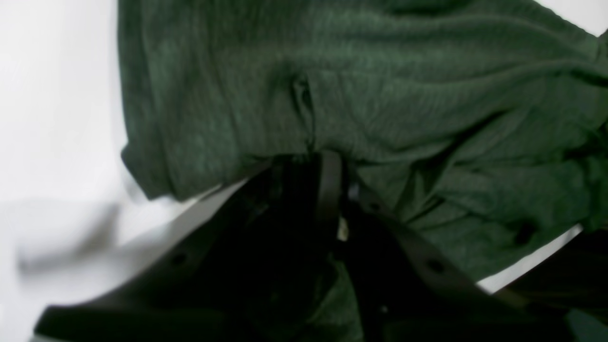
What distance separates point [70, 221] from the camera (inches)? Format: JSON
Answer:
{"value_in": 3.5}
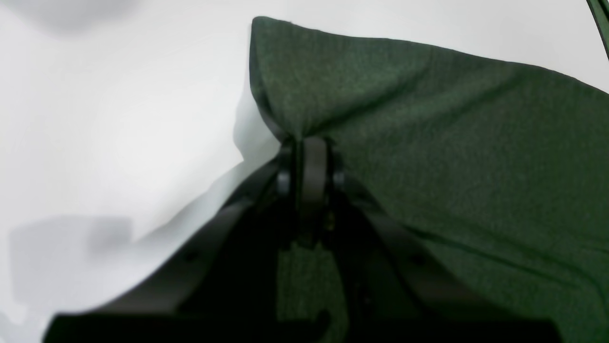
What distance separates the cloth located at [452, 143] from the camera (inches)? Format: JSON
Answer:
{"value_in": 6.0}
